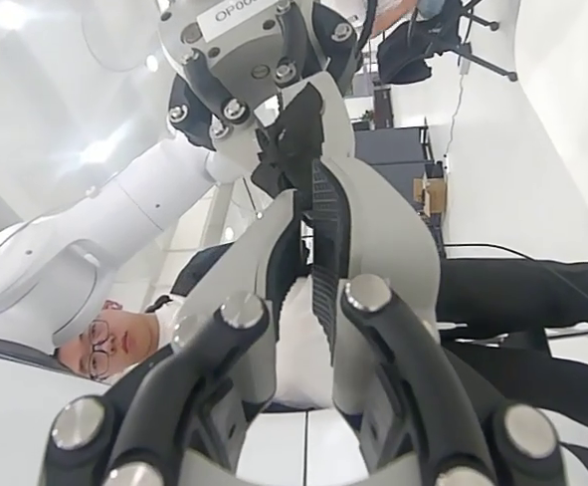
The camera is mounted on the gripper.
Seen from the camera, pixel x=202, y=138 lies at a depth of 0.18 m.
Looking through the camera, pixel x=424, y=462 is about 0.07 m away.
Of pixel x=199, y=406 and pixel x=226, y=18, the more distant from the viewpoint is pixel x=226, y=18.
